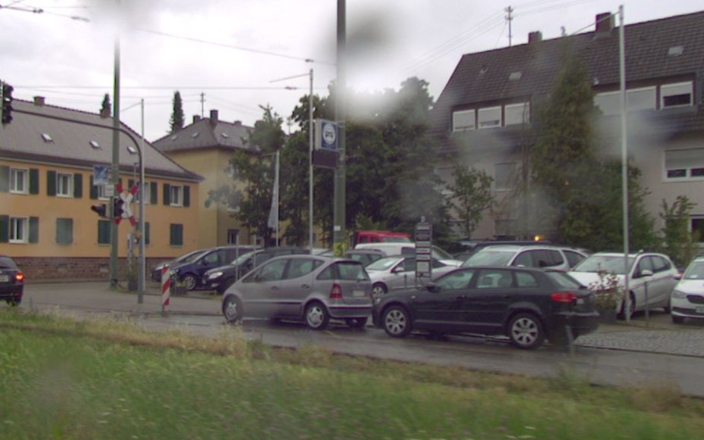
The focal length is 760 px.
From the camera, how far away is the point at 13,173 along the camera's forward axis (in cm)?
4035

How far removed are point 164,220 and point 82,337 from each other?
3874cm

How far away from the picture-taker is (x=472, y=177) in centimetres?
3955

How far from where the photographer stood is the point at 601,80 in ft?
133

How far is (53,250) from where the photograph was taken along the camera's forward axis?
138 ft

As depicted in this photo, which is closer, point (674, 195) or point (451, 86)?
point (674, 195)

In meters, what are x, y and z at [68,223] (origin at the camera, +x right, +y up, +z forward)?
(-16.74, -0.22, 42.85)

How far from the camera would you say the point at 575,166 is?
3706cm

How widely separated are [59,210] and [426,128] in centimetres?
2157

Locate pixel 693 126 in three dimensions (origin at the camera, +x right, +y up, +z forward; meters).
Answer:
(14.63, 3.95, 35.26)

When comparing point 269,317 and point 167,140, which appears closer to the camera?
point 269,317

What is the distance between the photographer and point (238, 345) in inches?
418

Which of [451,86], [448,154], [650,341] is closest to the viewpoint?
[650,341]

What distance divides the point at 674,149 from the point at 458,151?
33.5ft

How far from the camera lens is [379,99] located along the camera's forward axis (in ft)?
162

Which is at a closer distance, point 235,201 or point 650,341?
point 650,341

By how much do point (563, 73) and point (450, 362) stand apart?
26.9m

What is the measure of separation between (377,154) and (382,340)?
100 ft

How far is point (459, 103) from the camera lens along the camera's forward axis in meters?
45.1

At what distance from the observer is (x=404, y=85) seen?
1995 inches

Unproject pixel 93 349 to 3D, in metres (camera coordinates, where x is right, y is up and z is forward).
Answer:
(-3.87, -1.89, 10.89)

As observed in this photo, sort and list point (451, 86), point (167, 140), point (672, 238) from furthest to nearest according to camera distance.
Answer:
point (167, 140)
point (451, 86)
point (672, 238)

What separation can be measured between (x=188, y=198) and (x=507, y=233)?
23436 mm
